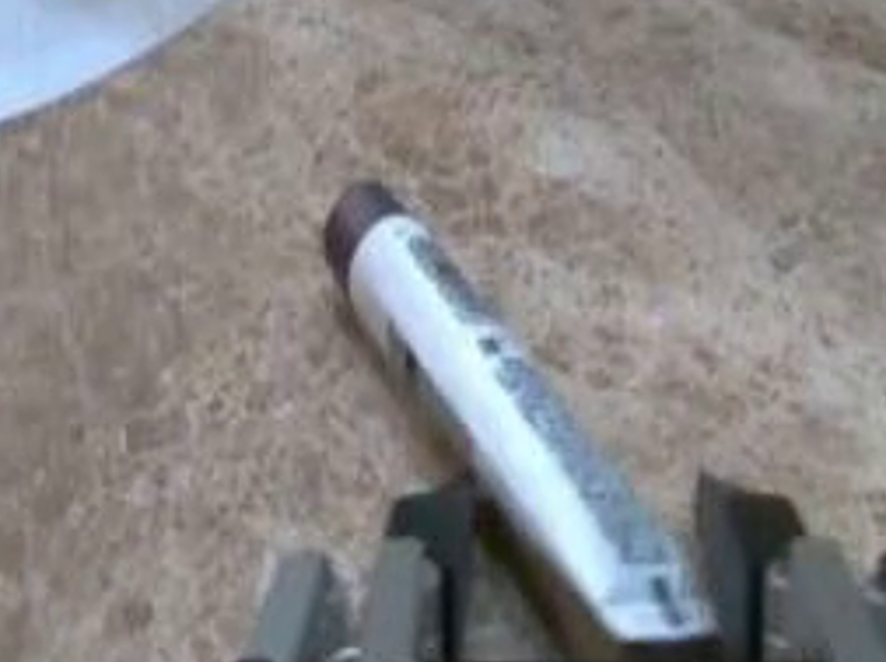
the small white tube at (565, 495) distance to camera:
21.7 cm
the small white tube at (565, 495) actual length:
11.1 cm
